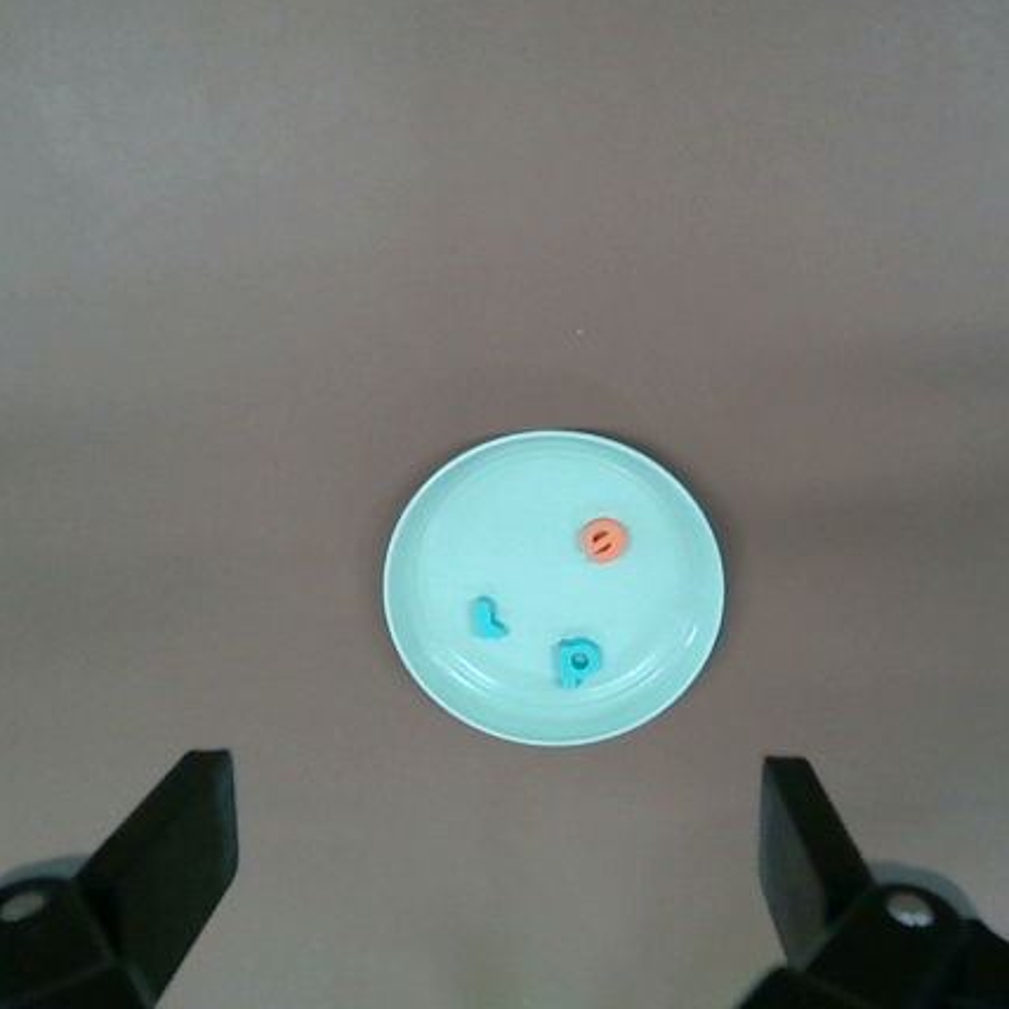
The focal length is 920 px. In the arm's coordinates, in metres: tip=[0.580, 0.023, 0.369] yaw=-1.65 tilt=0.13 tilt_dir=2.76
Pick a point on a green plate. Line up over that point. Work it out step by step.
Green plate: pixel (479, 526)
Where the gripper would land: (565, 398)
Gap right in the picture ≈ -0.052 m
Gap up in the picture ≈ -0.076 m
Picture right, in the arm's axes = (cos(yaw), sin(yaw)) = (cos(-1.65), sin(-1.65)) = (-0.079, -0.997)
Picture up, in the arm's axes = (-sin(yaw), cos(yaw)) = (0.997, -0.079)
Move = gap right × picture right + gap up × picture up = -0.052 × (-0.079, -0.997) + (-0.076) × (0.997, -0.079) = (-0.072, 0.058) m
Target = tip + move = (0.580, 0.023) + (-0.072, 0.058) = (0.508, 0.081) m
Length of the move = √((-0.072)² + 0.058²) = 0.092 m
Lined up already (within 0.02 m)? 0.092 ≥ 0.02, so no
